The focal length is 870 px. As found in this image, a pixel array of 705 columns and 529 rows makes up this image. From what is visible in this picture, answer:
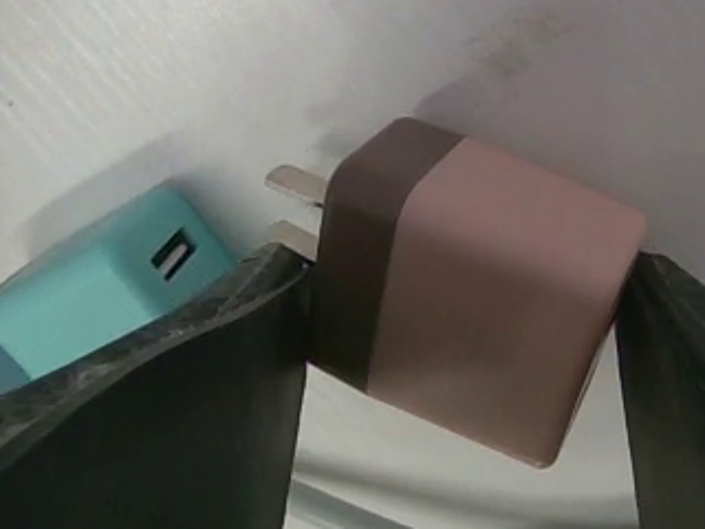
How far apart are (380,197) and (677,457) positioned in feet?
0.173

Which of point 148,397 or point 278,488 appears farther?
point 278,488

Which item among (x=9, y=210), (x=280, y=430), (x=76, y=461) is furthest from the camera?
(x=9, y=210)

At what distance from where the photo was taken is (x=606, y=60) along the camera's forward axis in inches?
5.10

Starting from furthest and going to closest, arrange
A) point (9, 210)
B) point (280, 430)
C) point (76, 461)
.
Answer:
point (9, 210) > point (280, 430) > point (76, 461)

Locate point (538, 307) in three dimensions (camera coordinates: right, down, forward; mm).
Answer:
(27, 6, 123)

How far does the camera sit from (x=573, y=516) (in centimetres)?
18.1

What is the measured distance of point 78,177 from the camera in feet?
0.570

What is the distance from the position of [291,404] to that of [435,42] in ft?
0.198

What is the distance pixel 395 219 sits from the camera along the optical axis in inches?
4.89

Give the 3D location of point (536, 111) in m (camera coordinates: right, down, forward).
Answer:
(0.030, -0.025, 0.138)

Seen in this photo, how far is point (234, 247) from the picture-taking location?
17.1 centimetres

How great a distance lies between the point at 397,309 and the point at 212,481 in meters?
0.041

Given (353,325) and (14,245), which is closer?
(353,325)

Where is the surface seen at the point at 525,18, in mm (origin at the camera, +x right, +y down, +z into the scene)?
(27, -38, 130)

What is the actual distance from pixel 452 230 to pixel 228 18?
5.6cm

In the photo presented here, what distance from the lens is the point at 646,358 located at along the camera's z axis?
0.395ft

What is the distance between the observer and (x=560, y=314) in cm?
12.3

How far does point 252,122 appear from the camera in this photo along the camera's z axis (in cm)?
15.5

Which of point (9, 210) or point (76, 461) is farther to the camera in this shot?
point (9, 210)

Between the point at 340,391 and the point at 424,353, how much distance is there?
0.053 metres

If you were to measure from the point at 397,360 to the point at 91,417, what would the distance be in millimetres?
61

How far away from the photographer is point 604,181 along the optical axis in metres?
0.140
